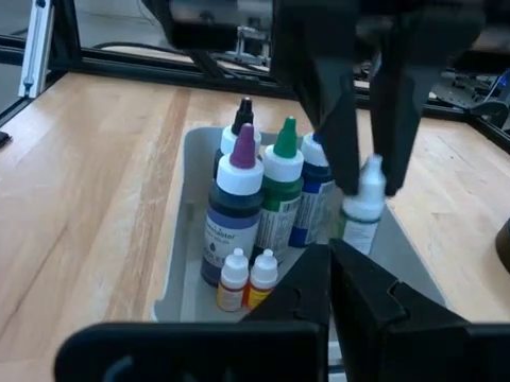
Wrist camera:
The Euclidean distance from the small bottle seen at [235, 270] to the grey tray seen at [185, 306] measures 5.0 cm.
The small bottle seen at [235, 270] is roughly 1.7 cm across.
